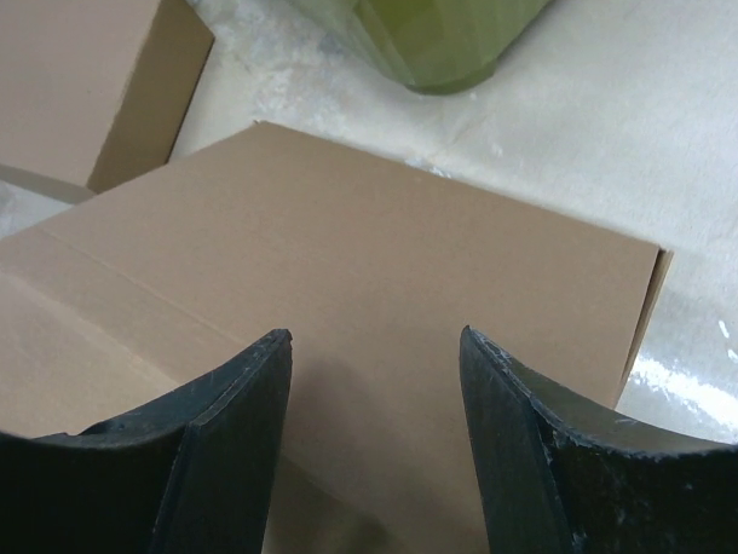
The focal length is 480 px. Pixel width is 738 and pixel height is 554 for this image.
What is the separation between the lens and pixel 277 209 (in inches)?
9.51

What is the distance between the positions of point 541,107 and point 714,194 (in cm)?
11.8

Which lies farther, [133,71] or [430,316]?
[133,71]

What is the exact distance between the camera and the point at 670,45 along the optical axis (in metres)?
0.296

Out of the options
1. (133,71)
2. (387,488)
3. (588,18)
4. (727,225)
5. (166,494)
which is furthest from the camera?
(133,71)

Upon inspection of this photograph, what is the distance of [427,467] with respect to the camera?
0.462 feet

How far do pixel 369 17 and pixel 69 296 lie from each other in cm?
20.7

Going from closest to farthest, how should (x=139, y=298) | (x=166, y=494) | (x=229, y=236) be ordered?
(x=166, y=494) < (x=139, y=298) < (x=229, y=236)

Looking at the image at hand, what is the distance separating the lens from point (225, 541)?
87 mm

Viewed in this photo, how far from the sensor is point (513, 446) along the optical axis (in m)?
0.089

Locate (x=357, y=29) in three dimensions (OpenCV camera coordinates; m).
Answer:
(-0.007, -0.148, 0.285)

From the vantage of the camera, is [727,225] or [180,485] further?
[727,225]

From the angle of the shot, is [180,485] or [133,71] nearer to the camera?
[180,485]

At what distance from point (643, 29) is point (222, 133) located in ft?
1.085

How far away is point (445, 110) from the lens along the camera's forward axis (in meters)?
0.345

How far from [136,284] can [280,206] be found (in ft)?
0.256

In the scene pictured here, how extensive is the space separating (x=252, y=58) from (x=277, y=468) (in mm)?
387

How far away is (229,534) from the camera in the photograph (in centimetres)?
8.8

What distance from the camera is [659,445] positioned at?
0.061 metres

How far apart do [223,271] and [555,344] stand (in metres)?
0.140

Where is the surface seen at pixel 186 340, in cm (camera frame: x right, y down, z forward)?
(-6.9, 2.4, 18.0)

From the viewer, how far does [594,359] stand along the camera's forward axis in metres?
0.176

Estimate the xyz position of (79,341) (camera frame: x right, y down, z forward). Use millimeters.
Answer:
(-111, 25, 183)
